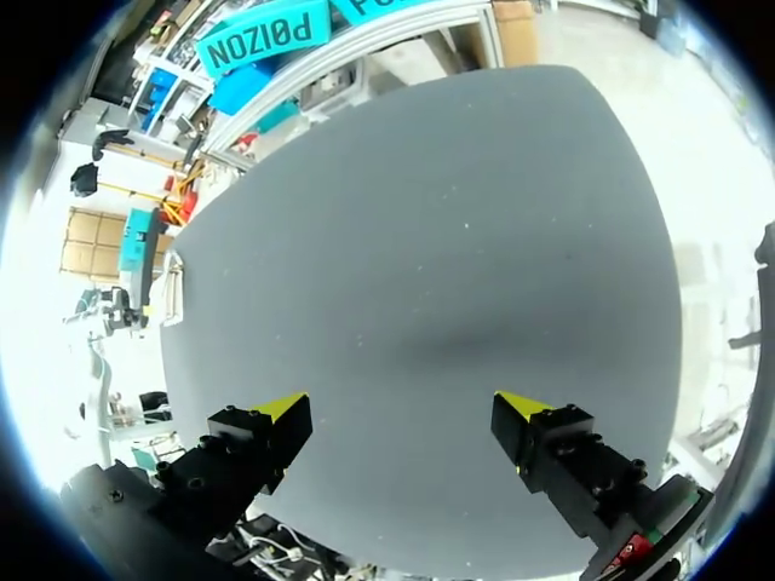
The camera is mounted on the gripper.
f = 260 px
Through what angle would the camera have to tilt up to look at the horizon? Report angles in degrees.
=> 64
